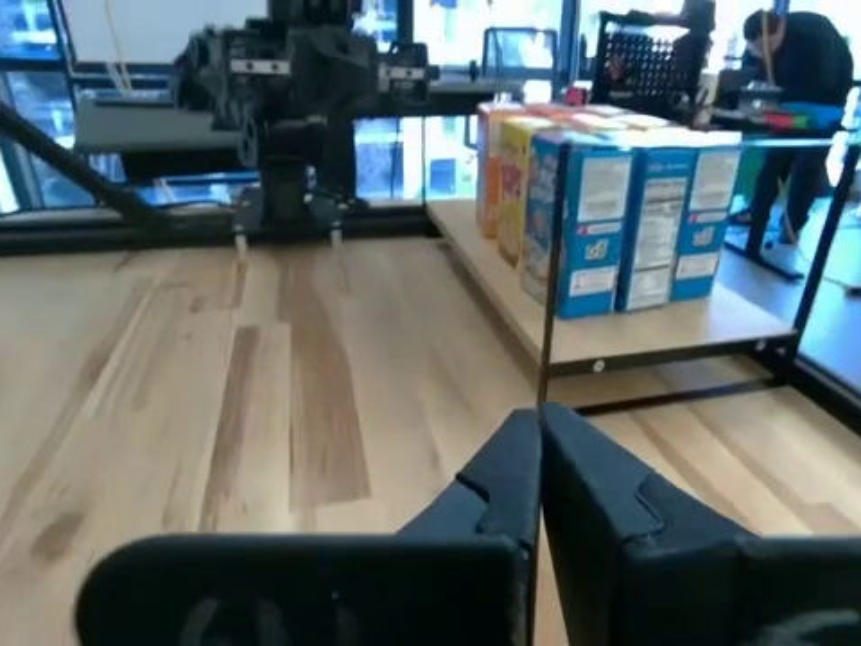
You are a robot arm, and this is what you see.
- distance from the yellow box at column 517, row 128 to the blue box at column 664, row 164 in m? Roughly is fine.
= 0.13
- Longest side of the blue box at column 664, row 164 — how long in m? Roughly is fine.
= 0.12
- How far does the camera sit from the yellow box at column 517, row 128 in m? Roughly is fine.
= 0.47
